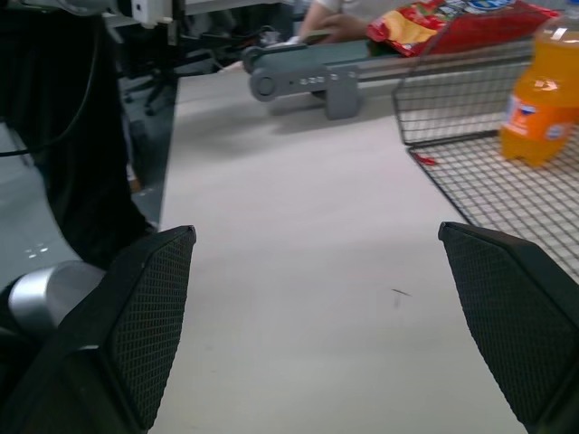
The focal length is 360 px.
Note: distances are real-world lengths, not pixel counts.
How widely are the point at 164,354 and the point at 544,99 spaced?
39.0 centimetres

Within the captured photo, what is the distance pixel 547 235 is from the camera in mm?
296

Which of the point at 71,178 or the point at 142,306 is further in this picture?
the point at 71,178

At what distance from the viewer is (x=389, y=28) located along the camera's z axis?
1.553 ft

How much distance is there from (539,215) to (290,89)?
0.986ft

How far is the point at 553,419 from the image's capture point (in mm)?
63

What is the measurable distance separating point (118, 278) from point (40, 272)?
0.361 m

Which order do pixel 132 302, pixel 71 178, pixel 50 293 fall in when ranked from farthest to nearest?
pixel 71 178 → pixel 50 293 → pixel 132 302

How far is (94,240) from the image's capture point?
90.9 centimetres

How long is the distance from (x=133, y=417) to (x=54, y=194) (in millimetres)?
965

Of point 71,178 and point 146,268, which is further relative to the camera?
point 71,178

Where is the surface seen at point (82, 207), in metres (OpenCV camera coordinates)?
(-0.500, -0.021, 0.871)

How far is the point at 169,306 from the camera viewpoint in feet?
0.263

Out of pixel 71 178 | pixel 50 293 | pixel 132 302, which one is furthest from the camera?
pixel 71 178

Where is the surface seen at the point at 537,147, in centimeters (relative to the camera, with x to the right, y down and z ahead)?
(25.2, -6.8, 35.2)

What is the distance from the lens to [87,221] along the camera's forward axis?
885mm

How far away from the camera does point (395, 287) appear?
26.7 centimetres

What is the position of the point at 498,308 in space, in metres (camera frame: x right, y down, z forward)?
(0.046, 0.020, 0.076)

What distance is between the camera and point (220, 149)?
445mm

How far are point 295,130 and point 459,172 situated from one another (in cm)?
20.5

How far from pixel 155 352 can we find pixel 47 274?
0.350m

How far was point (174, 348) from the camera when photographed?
8.2 cm

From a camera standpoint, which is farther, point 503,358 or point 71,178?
point 71,178
